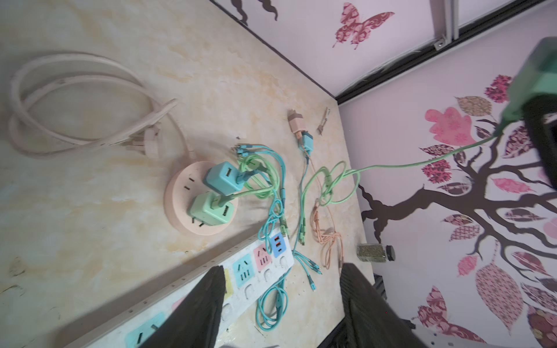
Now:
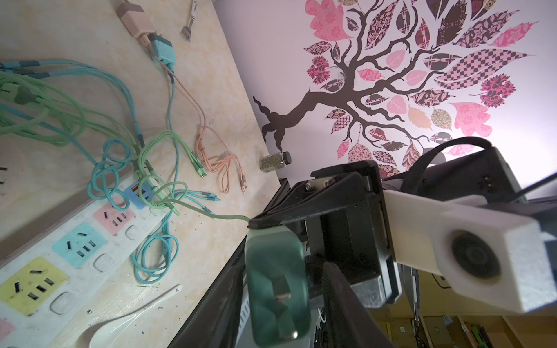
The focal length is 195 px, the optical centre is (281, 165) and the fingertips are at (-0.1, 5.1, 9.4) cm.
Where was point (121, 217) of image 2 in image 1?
[265, 259]
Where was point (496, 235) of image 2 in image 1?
out of view
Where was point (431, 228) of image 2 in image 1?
out of view
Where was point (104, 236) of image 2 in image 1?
[254, 270]
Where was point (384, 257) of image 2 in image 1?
out of view
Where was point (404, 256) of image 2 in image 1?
out of view
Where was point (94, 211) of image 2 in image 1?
[254, 248]
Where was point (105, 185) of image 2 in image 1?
[267, 230]
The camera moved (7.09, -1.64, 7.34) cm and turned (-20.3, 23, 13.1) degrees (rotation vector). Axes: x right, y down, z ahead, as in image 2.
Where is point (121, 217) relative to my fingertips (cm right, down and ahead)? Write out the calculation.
Same point in image 1: (265, 259)
Lens distortion: small
With the camera's turn undone = (265, 259) rotated by (20.3, -23, -13.1) degrees = (200, 198)
Disparity in x = 200 - 121 = 79 px
Pixels from centre = 200 - 281 = -81 px
Depth = (focal length · move right - pixels from centre · move ahead) / disparity = (195 · 7.09 - (-81) · 7.34) / 79 = (1382.55 - (-594.54)) / 79 = 1977.09 / 79 = 25.0 cm
Right of the camera ≈ -20.5 cm
Down from the camera ≈ 6.3 cm
From the fingertips = (right, down, depth) - fingertips = (-20.5, 6.3, 25.0) - (-0.1, 5.1, 9.4) = (-20.4, 1.2, 15.6) cm
Between the fingers? no
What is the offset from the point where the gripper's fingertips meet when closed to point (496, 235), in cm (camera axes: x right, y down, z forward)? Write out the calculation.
Same point in image 1: out of view, so can't triangulate
Depth ≈ 7.7 cm
Right of the camera ≈ 8.6 cm
Down from the camera ≈ 2.6 cm
From the fingertips = (right, down, depth) - fingertips = (8.6, 2.6, 7.7) - (-0.1, 5.1, 9.4) = (8.7, -2.5, -1.7) cm
Between the fingers? no
